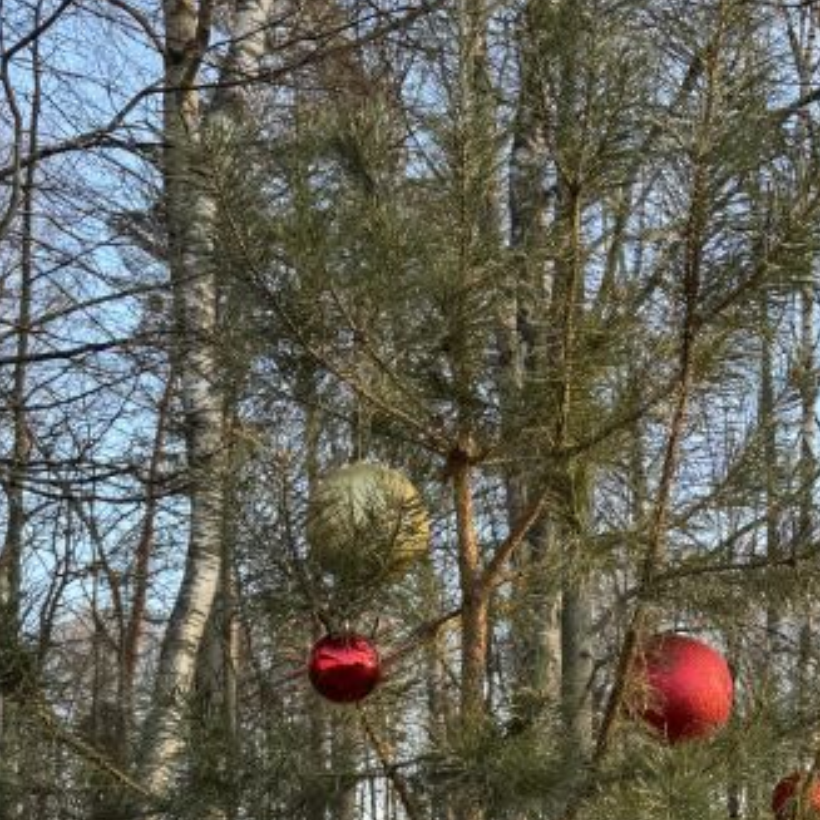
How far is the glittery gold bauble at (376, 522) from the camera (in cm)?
260.7
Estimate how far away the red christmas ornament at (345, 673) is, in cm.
254.9
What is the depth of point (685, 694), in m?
2.719
